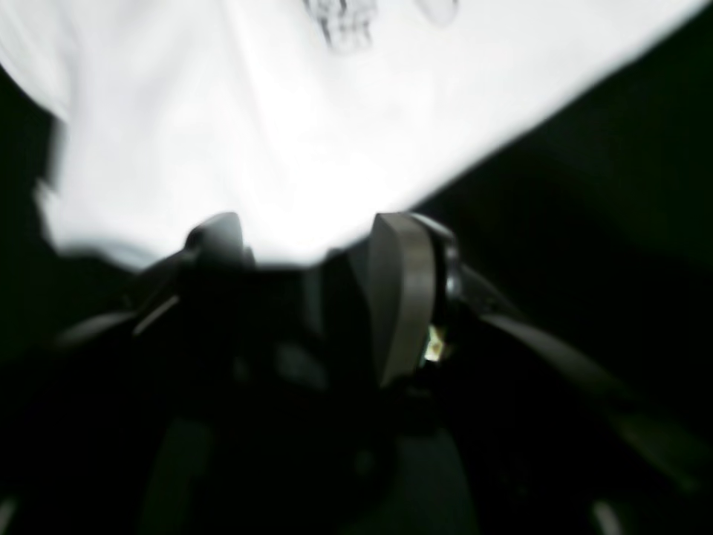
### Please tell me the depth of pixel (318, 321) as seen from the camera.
19.7 centimeters

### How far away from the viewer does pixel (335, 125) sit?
21.2 centimeters

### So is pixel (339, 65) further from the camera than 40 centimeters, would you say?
No

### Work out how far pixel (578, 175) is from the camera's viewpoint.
19.5 centimeters

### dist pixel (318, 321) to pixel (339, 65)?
13.6 centimeters

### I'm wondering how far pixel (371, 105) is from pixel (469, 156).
5.6 centimeters

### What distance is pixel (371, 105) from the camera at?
21.1 centimeters

